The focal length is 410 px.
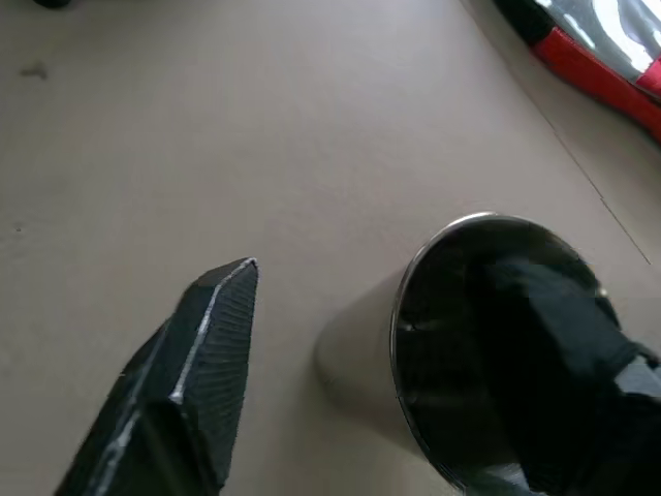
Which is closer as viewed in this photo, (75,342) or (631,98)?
(75,342)

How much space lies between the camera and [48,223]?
0.428ft

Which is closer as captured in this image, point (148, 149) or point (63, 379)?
point (63, 379)

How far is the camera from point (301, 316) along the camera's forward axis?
0.479ft

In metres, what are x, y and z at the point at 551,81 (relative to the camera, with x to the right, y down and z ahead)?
(0.129, -0.094, 0.230)

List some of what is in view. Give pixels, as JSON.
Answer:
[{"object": "metal cup", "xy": [362, 352]}]

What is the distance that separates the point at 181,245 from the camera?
14.1 centimetres

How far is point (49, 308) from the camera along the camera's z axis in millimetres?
124

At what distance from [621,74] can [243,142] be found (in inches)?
8.44

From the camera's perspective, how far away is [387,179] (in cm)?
17.7

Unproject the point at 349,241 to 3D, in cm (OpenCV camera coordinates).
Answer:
(1.0, -0.2, 16.3)

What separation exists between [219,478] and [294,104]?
0.144 metres

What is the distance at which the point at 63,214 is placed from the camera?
0.435 feet

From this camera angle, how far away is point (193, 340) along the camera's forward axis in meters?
0.063

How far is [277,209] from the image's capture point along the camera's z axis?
0.157m

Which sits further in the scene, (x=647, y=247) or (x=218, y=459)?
(x=647, y=247)

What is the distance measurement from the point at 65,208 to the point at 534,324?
0.459 ft
